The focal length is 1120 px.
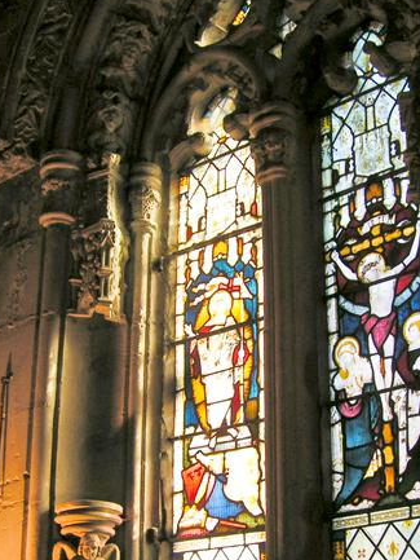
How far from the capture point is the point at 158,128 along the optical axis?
6.42 m

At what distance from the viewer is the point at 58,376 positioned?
582 centimetres

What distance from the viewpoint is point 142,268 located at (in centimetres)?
605

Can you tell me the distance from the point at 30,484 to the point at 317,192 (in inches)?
81.1

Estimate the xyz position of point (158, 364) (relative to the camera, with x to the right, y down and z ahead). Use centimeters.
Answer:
(-28, 45, 593)

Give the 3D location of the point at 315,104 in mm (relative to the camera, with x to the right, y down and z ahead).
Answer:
(547, -906, 5824)

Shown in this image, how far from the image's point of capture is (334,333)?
17.3 ft

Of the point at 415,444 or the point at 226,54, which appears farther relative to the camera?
the point at 226,54

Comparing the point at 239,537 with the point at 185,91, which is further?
the point at 185,91

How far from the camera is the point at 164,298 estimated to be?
610 centimetres

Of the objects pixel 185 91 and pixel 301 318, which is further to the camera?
pixel 185 91

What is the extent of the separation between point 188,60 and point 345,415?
2395 mm

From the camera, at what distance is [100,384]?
232 inches

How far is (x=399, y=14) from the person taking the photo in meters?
5.47

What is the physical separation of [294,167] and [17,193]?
5.93ft

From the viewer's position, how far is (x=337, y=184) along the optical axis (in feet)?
18.2

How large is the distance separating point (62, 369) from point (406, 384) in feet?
6.27

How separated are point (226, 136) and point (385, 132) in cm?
111

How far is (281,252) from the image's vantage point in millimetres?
5407

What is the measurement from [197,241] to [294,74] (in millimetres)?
1035

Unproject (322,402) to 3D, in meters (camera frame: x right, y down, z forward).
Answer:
(0.52, 0.57, 5.14)
